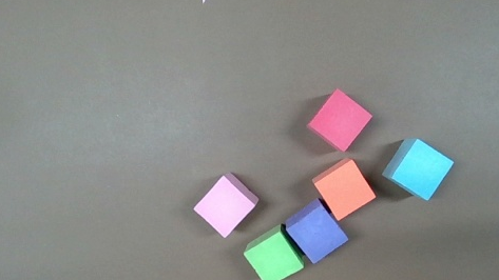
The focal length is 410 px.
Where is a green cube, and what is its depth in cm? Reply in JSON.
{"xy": [271, 254], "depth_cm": 56.0}
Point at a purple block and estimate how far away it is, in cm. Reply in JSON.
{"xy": [313, 228], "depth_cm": 55.4}
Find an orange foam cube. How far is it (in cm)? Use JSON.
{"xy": [342, 185], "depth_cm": 54.3}
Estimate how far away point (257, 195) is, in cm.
61.3
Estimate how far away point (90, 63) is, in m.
0.60
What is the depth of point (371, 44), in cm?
57.6
